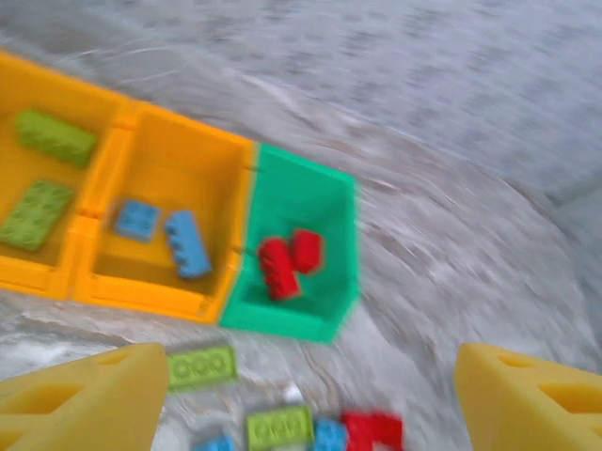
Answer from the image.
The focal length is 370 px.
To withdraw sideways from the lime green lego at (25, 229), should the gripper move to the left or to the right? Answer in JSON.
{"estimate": "right"}

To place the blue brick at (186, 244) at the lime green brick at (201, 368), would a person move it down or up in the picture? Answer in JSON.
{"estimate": "down"}

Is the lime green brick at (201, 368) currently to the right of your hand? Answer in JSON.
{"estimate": false}

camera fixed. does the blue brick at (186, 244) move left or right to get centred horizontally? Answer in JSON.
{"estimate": "right"}

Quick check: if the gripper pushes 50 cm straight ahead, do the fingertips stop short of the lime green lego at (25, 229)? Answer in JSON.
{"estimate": false}

